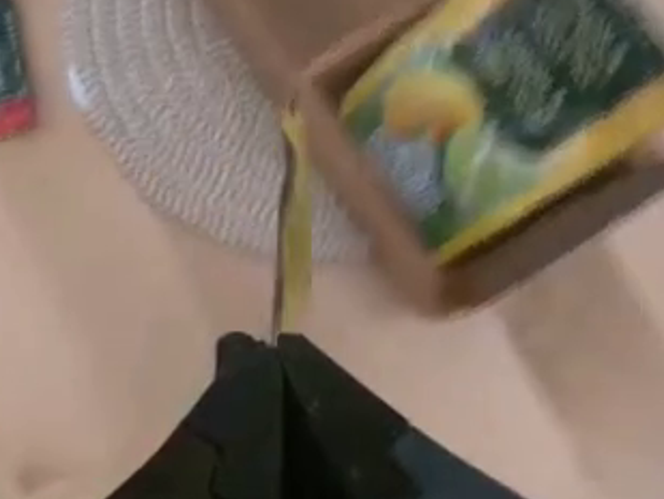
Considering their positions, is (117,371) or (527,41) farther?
(117,371)

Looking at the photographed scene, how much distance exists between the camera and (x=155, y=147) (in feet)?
0.846

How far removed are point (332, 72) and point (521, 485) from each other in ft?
0.534

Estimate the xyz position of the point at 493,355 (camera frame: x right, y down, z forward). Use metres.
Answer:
(0.057, 0.039, 0.268)

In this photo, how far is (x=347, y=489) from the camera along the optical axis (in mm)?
66

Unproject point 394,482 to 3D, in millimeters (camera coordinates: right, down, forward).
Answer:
(5, 21, 65)

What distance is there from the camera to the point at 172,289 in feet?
0.850

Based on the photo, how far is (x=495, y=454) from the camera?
26.6 centimetres

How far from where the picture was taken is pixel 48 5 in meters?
0.261

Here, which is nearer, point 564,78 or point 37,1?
point 564,78

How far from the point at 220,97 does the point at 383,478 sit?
21.4 cm

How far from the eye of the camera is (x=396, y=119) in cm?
22.1

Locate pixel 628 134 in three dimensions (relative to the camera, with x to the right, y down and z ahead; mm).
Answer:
(77, -30, 203)

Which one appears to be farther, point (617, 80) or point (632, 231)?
point (632, 231)

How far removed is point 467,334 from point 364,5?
4.92 inches

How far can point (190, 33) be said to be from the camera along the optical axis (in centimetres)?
26.1

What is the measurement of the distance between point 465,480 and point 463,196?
0.156 m

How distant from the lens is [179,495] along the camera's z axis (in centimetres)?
5.9

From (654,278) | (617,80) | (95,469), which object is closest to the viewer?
(617,80)

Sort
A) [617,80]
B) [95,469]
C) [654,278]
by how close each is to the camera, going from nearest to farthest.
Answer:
[617,80]
[95,469]
[654,278]

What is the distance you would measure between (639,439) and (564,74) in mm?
141

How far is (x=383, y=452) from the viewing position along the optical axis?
0.071 metres

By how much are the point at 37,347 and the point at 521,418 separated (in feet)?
0.599
